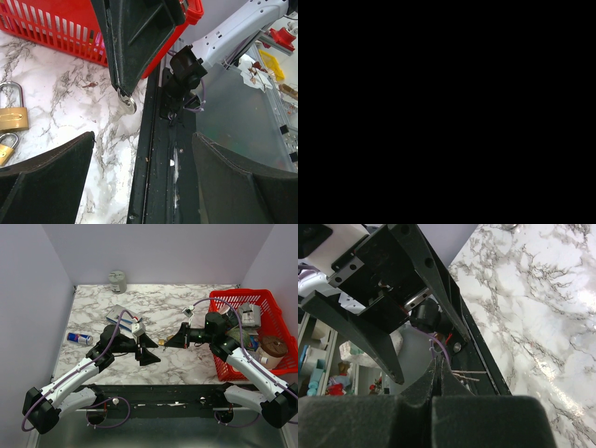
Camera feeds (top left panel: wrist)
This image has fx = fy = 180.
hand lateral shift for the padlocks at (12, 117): 25 cm left
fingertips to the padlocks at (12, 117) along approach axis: 13 cm
